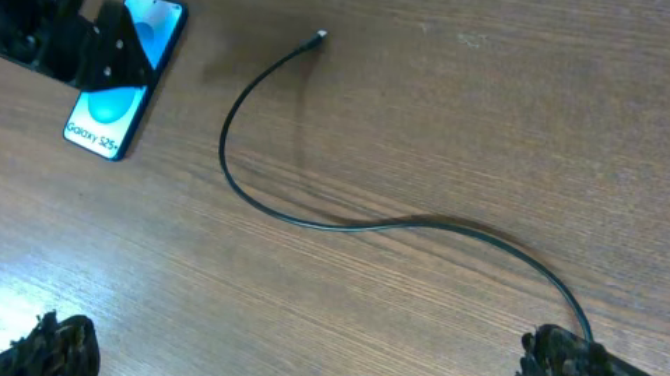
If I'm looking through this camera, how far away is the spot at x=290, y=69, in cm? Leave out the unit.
38.0

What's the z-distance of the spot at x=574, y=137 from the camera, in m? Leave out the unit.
0.314

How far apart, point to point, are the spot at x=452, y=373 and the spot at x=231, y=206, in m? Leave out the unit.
0.206

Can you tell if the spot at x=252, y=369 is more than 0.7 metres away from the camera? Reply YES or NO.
NO.

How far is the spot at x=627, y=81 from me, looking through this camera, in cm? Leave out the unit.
31.2

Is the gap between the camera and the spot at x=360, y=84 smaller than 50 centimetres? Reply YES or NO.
YES.

